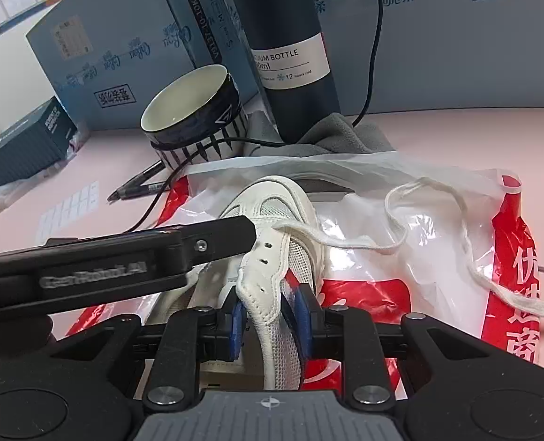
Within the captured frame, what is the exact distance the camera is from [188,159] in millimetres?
343

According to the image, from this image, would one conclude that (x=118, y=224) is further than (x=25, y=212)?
No

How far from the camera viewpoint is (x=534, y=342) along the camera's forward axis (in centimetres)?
13.8

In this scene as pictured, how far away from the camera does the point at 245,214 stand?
0.225 m

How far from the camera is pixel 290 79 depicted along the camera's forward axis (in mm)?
283

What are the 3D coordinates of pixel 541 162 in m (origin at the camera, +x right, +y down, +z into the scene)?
(0.241, -0.050, 0.241)

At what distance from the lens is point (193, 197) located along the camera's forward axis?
347 millimetres

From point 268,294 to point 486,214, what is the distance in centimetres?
17.2

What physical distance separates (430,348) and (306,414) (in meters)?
0.035

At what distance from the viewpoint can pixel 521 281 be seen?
0.554ft

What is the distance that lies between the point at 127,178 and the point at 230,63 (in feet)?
0.700

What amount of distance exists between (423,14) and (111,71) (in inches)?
18.96

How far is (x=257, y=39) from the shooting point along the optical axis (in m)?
0.267

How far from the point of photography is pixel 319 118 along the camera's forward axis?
12.25 inches

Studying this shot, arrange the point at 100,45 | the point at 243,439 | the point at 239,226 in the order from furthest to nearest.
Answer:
the point at 100,45
the point at 239,226
the point at 243,439

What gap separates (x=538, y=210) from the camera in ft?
0.691

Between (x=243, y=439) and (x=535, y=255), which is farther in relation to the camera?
(x=535, y=255)

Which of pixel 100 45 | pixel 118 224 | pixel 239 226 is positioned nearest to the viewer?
pixel 239 226

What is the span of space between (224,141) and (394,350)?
0.942 feet

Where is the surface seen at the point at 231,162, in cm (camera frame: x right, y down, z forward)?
(-3.7, -5.2, 31.1)

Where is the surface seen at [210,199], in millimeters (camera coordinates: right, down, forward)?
(-58, -20, 327)

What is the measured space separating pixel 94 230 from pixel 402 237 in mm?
337
